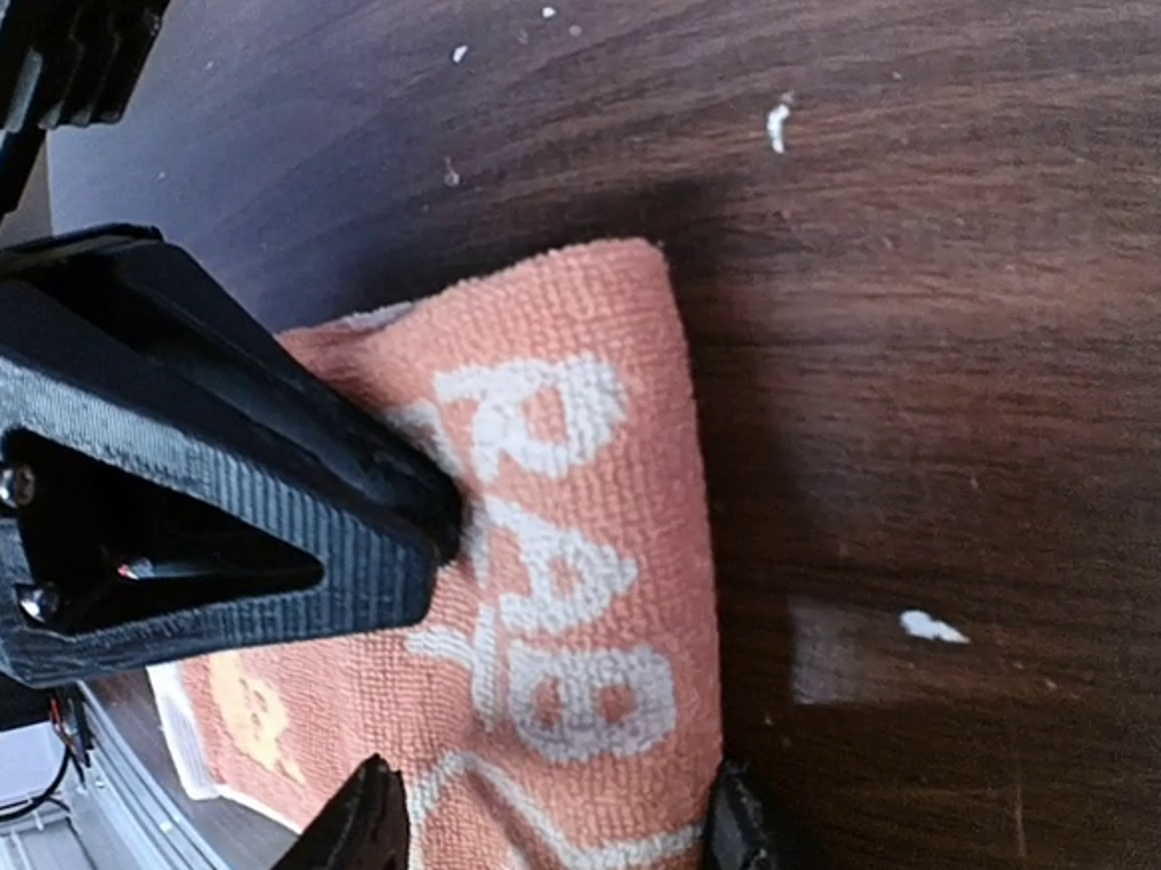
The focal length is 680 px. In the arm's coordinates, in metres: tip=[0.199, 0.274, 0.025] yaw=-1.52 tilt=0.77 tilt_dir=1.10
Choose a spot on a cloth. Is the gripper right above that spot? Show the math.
Cloth: pixel (545, 717)
Spot straight below the gripper: (551, 791)
Gap right in the picture ~ 0.003 m
Gap up in the picture ~ 0.016 m
Picture right, in the arm's axes = (cos(yaw), sin(yaw)) = (cos(-1.52), sin(-1.52)) = (0.051, -0.999)
Picture up, in the arm's axes = (-sin(yaw), cos(yaw)) = (0.999, 0.051)
Move = gap right * picture right + gap up * picture up = 0.003 * (0.051, -0.999) + 0.016 * (0.999, 0.051) = (0.016, -0.002) m
Goal = tip + move = (0.199, 0.274) + (0.016, -0.002) = (0.215, 0.272) m
Distance to move = sqrt(0.016**2 + (-0.002)**2) = 0.016 m
Lined up (within 0.02 m)? 0.016 < 0.02, so yes
